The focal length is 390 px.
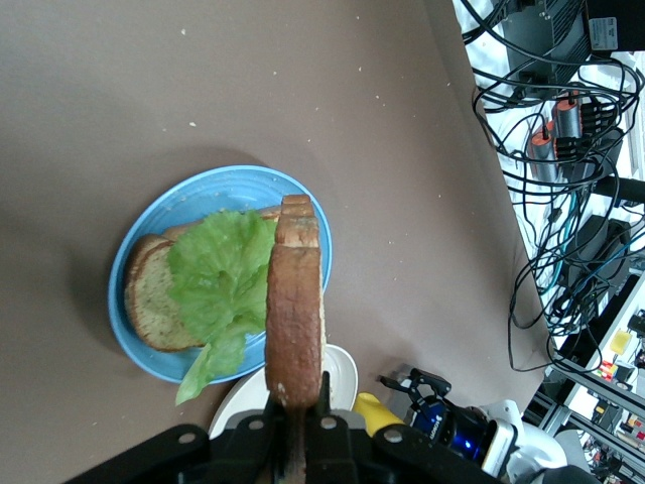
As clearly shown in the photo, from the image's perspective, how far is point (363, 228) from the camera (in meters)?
0.446

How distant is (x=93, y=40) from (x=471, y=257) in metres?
0.561

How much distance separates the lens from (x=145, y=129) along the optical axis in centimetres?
27.4

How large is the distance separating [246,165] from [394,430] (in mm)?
240

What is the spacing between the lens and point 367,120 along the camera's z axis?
15.56 inches

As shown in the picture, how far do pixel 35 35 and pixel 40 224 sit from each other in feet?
0.371

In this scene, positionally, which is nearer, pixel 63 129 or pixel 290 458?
pixel 290 458

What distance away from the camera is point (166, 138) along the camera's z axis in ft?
0.934

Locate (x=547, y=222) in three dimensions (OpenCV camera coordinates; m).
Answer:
(0.439, -0.048, 0.767)

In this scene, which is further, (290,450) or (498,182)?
(498,182)

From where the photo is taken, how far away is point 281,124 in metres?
0.338

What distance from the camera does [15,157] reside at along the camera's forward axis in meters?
0.235

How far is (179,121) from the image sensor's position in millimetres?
286

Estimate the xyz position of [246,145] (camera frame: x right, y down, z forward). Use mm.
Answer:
(-66, -84, 325)

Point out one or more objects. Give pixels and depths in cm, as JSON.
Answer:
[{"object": "bread slice", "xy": [149, 306], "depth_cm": 29.9}]

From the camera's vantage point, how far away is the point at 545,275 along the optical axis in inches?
34.45

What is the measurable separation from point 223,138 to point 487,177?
41.6cm

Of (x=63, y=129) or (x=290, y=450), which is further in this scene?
(x=63, y=129)
